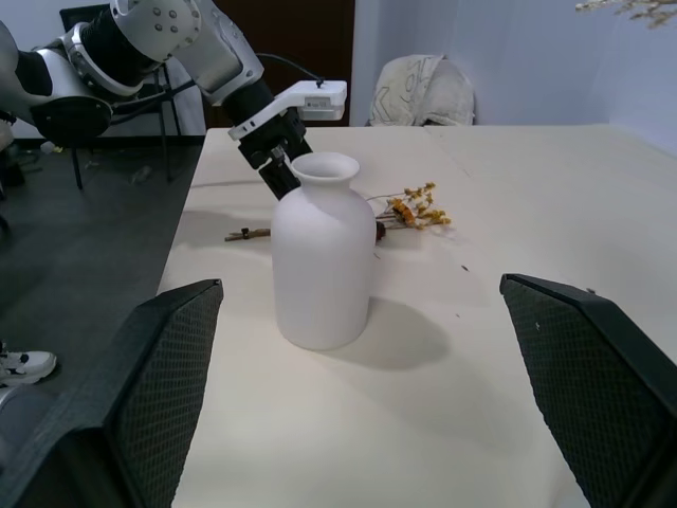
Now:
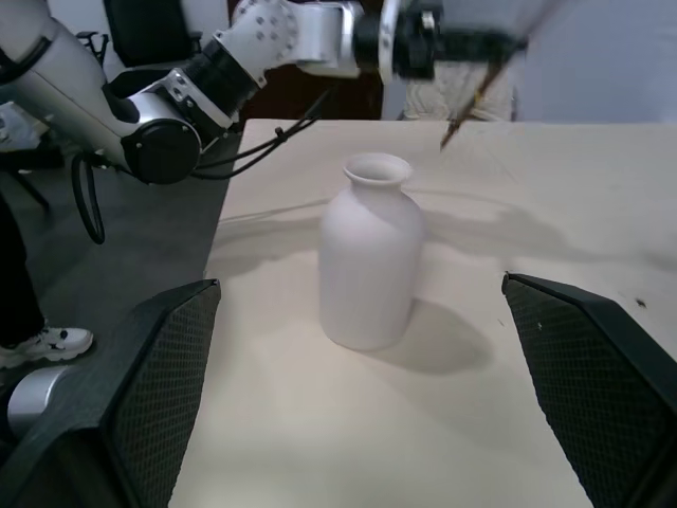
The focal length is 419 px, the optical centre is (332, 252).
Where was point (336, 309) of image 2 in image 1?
[293, 309]
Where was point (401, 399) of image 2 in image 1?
[361, 396]
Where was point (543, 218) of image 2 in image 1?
[499, 215]
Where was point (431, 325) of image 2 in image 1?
[390, 322]
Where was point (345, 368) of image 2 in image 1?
[304, 369]
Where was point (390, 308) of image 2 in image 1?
[347, 306]
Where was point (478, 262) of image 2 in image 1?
[437, 260]
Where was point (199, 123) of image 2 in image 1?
moved
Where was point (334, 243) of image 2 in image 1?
[287, 243]
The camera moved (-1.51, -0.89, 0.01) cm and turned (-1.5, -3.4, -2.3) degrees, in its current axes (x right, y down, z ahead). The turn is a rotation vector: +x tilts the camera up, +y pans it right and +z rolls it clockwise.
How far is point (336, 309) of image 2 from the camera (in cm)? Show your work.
In image 1: (293, 309)
Lens distortion: small
Corrected for the turn = (293, 309) rotated by (1.5, 3.4, 2.3) degrees = (316, 297)
Shift in x = 316 - 336 = -20 px
Pixels from centre = 316 - 332 = -16 px
Depth = (focal length · move right - pixels from centre · move ahead) / shift = (419 · (-1.51) - (-16) · 0.01) / (-20) = (-632.69 - (-0.16)) / (-20) = -632.53 / (-20) = 31.6 cm
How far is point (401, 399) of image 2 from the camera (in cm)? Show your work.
In image 1: (361, 396)
Lens distortion: small
Corrected for the turn = (361, 396) rotated by (1.5, 3.4, 2.3) degrees = (380, 386)
Shift in x = 380 - 401 = -21 px
Pixels from centre = 380 - 332 = 48 px
Depth = (focal length · move right - pixels from centre · move ahead) / shift = (419 · (-1.51) - 48 · 0.01) / (-21) = (-632.69 - 0.48) / (-21) = -633.17 / (-21) = 30.2 cm
